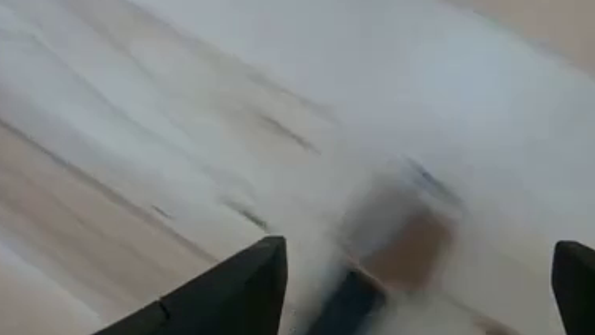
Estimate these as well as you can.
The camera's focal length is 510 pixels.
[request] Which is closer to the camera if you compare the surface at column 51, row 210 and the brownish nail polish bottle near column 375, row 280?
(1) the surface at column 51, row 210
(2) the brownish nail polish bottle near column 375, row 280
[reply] 2
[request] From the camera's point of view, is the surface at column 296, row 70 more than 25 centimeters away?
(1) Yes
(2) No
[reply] 2
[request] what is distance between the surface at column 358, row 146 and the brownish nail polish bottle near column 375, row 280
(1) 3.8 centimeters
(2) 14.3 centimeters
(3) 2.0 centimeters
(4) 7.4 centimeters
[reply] 1
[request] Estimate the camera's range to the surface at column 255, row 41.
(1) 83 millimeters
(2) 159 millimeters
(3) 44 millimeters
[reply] 2
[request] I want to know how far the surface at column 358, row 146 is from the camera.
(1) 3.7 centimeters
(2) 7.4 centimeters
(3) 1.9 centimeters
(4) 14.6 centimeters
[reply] 4
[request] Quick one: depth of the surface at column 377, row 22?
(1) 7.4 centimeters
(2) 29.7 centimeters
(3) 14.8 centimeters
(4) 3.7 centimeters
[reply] 3
